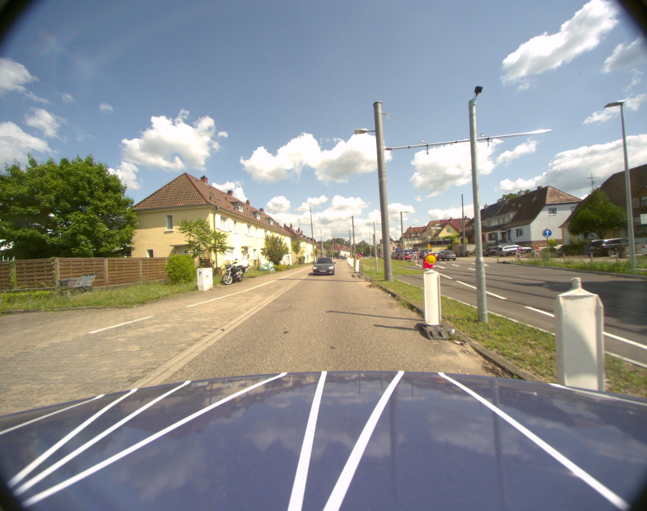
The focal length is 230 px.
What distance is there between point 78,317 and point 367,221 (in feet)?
121

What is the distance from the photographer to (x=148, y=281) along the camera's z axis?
1313 cm

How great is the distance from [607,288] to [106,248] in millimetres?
28855

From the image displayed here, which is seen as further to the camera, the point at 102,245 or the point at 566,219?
the point at 566,219

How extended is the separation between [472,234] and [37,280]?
2443 inches

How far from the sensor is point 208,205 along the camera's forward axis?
19178 millimetres

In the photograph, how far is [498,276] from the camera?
13531 millimetres

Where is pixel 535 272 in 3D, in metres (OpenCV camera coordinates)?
(13.46, 0.92, 14.50)

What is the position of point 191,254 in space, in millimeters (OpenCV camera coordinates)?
(-11620, -341, 19742)

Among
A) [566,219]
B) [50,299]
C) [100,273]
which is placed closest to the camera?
[50,299]

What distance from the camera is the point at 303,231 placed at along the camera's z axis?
251ft

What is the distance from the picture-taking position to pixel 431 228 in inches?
2975

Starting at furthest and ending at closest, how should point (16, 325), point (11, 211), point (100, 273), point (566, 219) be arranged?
1. point (566, 219)
2. point (11, 211)
3. point (100, 273)
4. point (16, 325)

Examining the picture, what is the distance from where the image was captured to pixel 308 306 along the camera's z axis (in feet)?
25.1

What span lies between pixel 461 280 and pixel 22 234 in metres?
27.5

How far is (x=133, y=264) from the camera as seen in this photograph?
12665 millimetres

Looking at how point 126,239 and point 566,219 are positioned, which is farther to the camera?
point 566,219

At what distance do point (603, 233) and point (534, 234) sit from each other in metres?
11.8

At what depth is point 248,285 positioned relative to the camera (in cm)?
1393

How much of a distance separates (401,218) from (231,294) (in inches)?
1364

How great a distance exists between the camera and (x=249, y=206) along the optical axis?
3534 cm

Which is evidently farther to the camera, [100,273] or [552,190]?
[552,190]

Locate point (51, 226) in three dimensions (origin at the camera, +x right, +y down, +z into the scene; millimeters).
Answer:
(-23385, -2695, 19432)
